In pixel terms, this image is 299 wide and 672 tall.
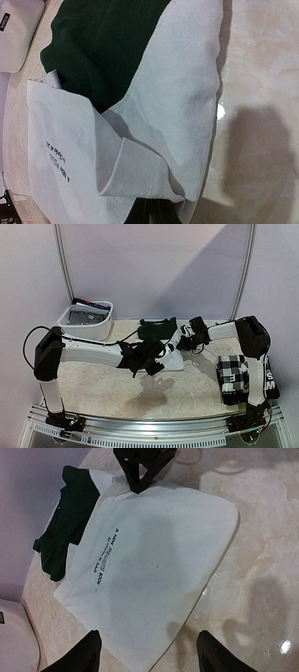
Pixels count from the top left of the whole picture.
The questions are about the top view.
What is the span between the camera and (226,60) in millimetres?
90

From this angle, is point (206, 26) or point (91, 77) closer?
point (206, 26)

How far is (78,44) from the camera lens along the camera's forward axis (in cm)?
14.0

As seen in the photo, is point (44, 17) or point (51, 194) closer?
point (51, 194)

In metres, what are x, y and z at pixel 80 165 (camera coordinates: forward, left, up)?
(0.122, 0.060, -0.046)

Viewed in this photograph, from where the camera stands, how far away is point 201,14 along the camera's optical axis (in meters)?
0.08

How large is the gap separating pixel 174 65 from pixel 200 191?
80 mm

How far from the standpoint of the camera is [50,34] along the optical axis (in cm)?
24.3

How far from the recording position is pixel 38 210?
221 mm

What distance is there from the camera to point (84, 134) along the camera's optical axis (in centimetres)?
11.7

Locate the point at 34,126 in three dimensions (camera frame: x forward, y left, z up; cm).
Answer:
(18.7, 16.6, -2.2)

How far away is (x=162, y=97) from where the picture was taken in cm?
9.3

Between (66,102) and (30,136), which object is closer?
(66,102)

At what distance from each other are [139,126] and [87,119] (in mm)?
41

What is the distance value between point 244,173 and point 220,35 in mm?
90

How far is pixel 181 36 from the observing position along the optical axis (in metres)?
0.09

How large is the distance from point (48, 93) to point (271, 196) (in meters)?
0.22

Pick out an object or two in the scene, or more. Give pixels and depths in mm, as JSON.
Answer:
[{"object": "folded-over white sleeve", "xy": [140, 177], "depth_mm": 81}]
